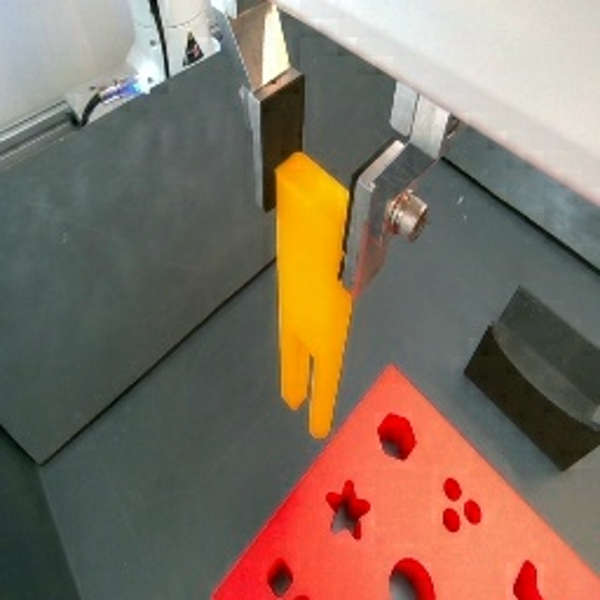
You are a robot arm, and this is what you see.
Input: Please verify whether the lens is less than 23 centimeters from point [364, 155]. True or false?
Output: false
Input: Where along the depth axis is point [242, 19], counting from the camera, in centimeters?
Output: That's 12.0 centimeters.
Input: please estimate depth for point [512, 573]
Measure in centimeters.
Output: Its depth is about 28.9 centimeters.
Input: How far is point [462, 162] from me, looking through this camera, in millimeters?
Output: Its depth is about 588 millimeters.
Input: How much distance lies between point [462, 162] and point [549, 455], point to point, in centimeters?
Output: Approximately 35.8 centimeters.
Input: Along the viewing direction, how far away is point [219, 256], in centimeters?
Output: About 46.1 centimeters from the camera.
